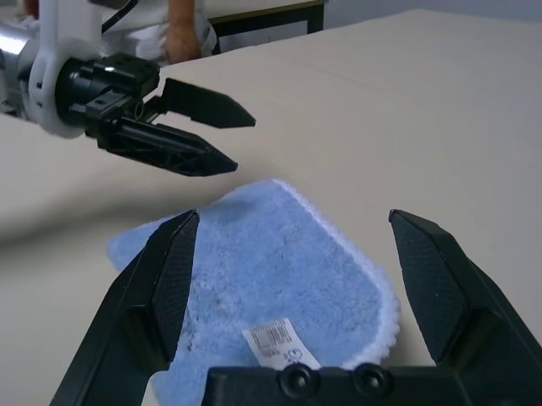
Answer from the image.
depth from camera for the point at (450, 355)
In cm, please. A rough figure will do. That's 8 cm.
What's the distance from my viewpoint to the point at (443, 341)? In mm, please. About 86 mm.
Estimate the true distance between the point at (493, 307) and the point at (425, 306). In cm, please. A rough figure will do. Just about 2 cm.
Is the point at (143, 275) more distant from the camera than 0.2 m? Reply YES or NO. NO
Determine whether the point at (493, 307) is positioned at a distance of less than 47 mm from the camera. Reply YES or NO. NO
